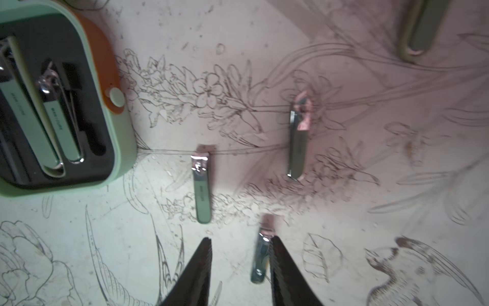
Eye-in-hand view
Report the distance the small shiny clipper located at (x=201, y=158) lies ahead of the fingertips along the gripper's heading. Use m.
roughly 0.046 metres
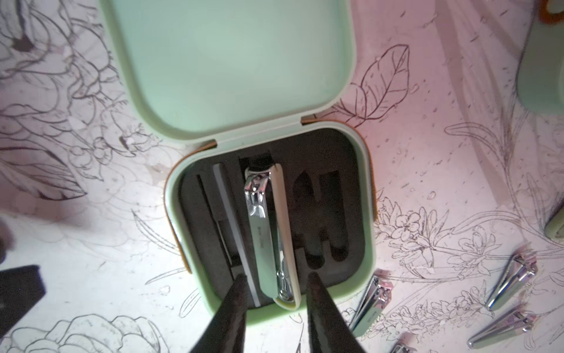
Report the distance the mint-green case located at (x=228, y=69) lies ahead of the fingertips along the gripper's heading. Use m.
roughly 0.046 metres
